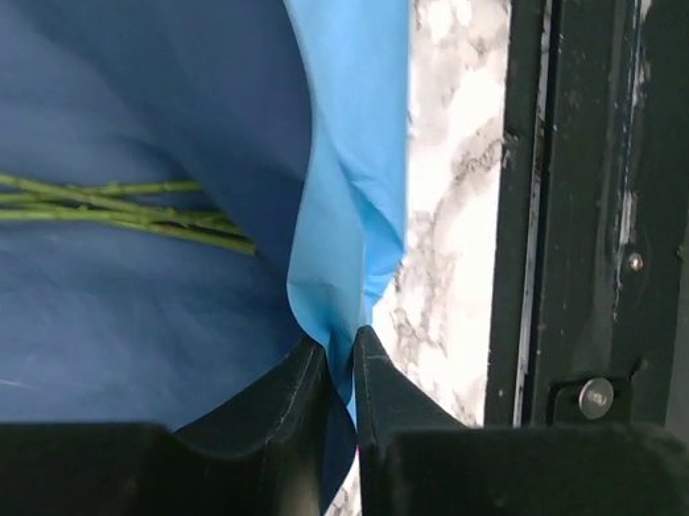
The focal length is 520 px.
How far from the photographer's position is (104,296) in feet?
0.851

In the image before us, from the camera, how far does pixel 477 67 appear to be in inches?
12.14

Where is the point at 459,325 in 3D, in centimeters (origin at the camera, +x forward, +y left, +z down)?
(32.5, -7.3, 4.3)

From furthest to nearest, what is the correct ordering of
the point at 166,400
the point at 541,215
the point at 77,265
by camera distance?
the point at 541,215
the point at 166,400
the point at 77,265

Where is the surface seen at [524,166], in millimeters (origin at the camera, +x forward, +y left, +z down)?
(330, -116, -59)

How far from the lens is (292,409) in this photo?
87mm

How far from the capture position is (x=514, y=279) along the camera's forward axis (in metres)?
0.336

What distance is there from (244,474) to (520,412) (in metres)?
0.338

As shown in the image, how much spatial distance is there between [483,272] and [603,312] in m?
0.104

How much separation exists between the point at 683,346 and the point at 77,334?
0.414 m

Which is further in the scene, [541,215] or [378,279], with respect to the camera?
[541,215]

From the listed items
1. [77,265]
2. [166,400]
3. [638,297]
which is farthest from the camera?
[638,297]

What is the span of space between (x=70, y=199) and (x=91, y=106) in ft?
0.149

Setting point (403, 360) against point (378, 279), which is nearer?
point (378, 279)

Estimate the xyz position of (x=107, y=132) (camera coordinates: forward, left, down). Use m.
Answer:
(0.252, 0.113, -0.060)

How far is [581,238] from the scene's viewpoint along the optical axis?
1.136 feet

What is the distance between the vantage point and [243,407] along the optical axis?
0.087 metres

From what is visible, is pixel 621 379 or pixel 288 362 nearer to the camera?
pixel 288 362

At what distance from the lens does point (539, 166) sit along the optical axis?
13.11 inches

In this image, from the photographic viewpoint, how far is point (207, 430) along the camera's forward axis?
0.247 feet

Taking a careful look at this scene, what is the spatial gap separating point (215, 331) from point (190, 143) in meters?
0.100

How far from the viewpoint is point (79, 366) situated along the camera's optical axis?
260 millimetres

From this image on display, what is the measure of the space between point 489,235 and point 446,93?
9.1cm
